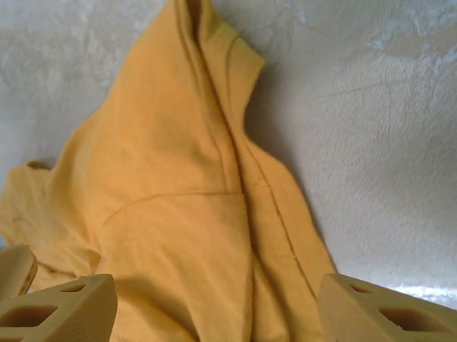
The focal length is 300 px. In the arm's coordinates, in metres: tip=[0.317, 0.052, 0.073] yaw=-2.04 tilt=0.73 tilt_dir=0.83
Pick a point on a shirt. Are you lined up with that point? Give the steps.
Shirt: at (179, 212)
Spot straight below the gripper: (305, 224)
Gap right in the image ≈ -0.068 m
Gap up in the image ≈ -0.008 m (measured parallel to the ground, though from here the point appears above the landing spot)
Image right, in the arm's axes = (cos(yaw), sin(yaw)) = (cos(-2.04), sin(-2.04)) = (-0.452, -0.892)
Image up, in the arm's axes = (-sin(yaw), cos(yaw)) = (0.892, -0.452)
Move = gap right × image right + gap up × image up = -0.068 × (-0.452, -0.892) + (-0.008) × (0.892, -0.452) = (0.024, 0.064) m
Target = tip + move = (0.317, 0.052) + (0.024, 0.064) = (0.341, 0.116) m
Distance to move = √(0.024² + 0.064²) = 0.068 m
Lined up (within 0.02 m)? 0.068 ≥ 0.02, so no
